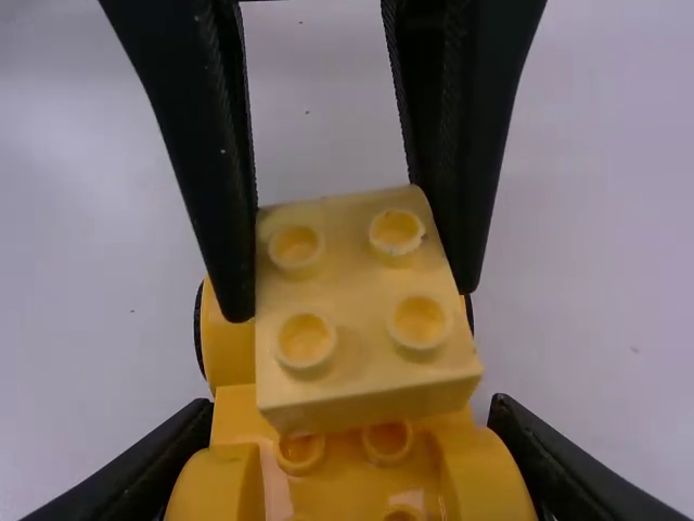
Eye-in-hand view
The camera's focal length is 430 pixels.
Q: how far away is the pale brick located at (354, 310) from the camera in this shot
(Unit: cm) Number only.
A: 7.0
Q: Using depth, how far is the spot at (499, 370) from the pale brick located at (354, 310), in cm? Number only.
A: 6.0
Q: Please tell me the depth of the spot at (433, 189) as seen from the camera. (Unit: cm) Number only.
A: 8.0
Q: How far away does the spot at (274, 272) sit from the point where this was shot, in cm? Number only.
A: 7.6
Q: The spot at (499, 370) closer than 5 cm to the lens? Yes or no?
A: No.
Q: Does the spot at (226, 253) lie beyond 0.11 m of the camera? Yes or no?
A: No.
